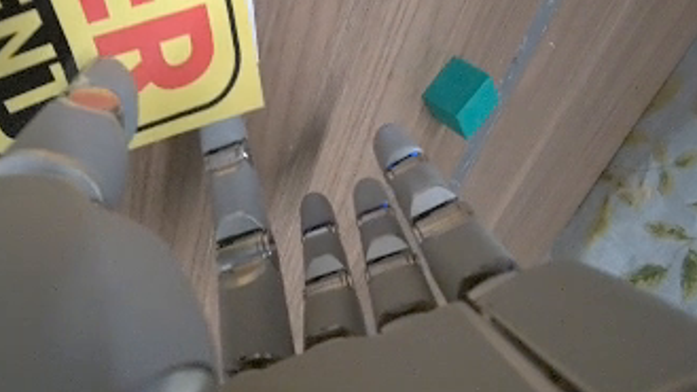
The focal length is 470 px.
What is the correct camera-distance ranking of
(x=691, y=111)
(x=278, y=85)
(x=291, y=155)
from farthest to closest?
(x=691, y=111)
(x=291, y=155)
(x=278, y=85)

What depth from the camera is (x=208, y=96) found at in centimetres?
15.4

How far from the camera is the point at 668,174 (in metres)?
0.488

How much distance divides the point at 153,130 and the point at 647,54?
17.00 inches

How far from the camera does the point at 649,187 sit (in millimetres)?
499

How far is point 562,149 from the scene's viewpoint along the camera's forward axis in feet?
1.450

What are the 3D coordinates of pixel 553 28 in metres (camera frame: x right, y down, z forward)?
(0.124, -0.095, 0.331)

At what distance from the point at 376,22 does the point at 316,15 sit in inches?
1.38

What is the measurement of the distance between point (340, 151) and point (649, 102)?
386 millimetres

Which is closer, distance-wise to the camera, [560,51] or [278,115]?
[278,115]

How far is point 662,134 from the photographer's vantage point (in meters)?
0.495

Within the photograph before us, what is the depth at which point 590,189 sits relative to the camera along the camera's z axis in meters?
0.545

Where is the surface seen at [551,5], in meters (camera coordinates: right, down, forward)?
(0.117, -0.103, 0.315)

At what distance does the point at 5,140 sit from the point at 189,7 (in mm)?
72

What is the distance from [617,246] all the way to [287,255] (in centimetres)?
38.8

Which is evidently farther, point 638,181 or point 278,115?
point 638,181

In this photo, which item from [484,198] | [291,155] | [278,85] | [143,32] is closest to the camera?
[143,32]

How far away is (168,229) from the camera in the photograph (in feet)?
0.684

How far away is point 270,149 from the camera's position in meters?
0.224

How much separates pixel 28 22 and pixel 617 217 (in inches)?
20.91

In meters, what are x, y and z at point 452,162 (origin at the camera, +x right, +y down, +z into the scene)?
(0.066, -0.020, 0.336)

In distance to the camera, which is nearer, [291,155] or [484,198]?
[291,155]

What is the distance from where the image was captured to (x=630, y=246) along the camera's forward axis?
1.687 feet
